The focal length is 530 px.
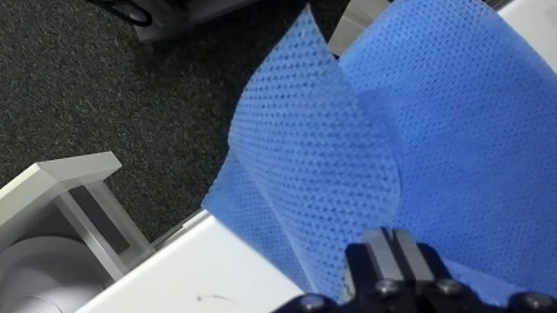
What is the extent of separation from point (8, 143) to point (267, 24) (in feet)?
2.222

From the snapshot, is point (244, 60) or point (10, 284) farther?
point (244, 60)

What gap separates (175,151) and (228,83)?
0.666 ft

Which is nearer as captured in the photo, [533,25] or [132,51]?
[533,25]

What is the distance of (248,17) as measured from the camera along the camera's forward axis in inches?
48.08

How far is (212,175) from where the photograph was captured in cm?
124.8

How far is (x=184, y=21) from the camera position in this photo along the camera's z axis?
112.2 centimetres

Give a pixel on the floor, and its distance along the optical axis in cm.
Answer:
(54,70), 125.0 cm

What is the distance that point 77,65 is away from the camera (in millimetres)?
1247

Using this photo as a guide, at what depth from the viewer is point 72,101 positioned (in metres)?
1.253

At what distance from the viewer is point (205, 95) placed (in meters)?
1.236

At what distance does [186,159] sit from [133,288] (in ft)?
3.021

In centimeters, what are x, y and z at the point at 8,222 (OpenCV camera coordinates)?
(-22.1, 5.5, 42.9)

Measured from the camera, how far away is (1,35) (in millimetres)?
1251

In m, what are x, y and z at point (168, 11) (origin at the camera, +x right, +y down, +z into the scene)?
(-0.209, -0.275, 1.030)

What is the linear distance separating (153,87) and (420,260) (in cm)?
116.3

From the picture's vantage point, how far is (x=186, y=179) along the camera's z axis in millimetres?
1250
